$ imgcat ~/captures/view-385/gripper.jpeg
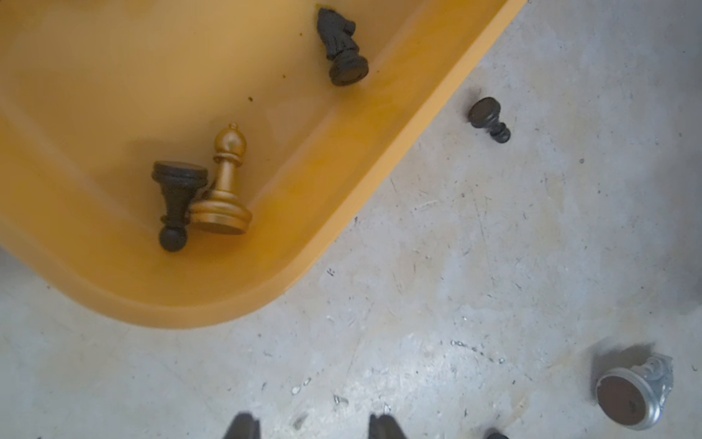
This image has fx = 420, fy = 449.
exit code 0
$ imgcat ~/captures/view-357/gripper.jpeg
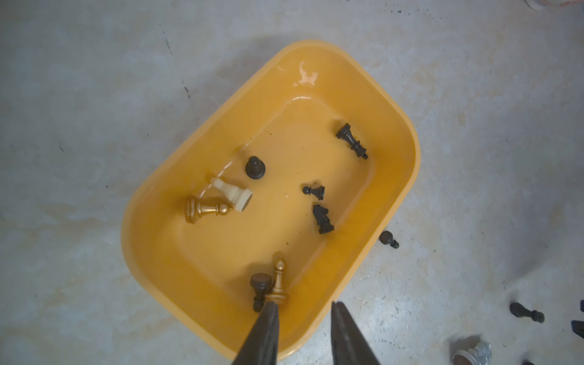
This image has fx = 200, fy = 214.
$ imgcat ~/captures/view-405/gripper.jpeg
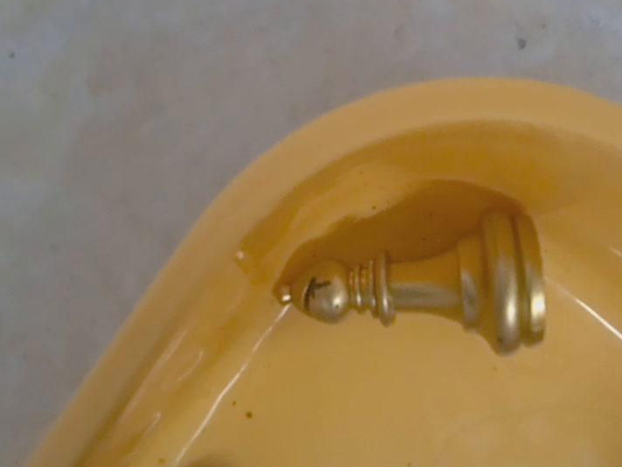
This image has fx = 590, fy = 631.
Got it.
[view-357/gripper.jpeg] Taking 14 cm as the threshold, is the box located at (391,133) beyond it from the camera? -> yep
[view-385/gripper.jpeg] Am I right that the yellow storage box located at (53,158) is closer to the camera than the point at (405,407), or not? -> yep
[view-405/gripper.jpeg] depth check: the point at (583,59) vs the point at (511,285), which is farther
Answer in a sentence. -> The farther one is the point at (583,59).
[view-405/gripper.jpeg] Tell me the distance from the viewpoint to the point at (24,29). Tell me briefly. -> 14.0 cm.
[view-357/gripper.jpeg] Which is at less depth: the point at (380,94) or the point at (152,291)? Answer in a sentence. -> That's the point at (152,291).
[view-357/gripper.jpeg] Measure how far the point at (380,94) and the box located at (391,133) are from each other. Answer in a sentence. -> It's about 3.9 cm.
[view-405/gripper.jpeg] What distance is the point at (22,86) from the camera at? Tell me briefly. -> Roughly 14.1 cm from the viewpoint.
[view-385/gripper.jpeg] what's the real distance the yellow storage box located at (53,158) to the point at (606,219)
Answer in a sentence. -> The distance is about 28.2 cm.
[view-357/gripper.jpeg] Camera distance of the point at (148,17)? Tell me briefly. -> Close to 22.6 cm.
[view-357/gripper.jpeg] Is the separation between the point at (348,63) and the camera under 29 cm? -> yep
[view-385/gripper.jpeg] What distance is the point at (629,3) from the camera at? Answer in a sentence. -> It's 26.0 cm away.
